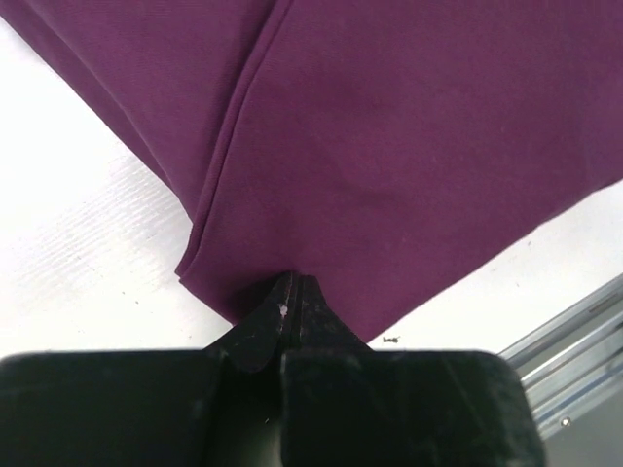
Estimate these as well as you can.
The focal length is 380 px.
Q1. Relative to the camera, is pixel (184, 444) farther off than pixel (36, 288)?
[A] Yes [B] No
A1. [B] No

Q2. Compute the norm of the vector from pixel (167, 209) to pixel (309, 254).
[A] 7.5 cm [B] 10.8 cm
A2. [A] 7.5 cm

Q3. Say which is more distant from the camera: pixel (548, 189) or pixel (309, 254).
[A] pixel (309, 254) [B] pixel (548, 189)
A3. [B] pixel (548, 189)

Q4. From the camera's point of view, is pixel (38, 281) or pixel (285, 178) farther away?
[A] pixel (285, 178) [B] pixel (38, 281)
A4. [B] pixel (38, 281)

Q5. pixel (167, 209) further than 8.7 cm from cam
[A] No [B] Yes
A5. [B] Yes

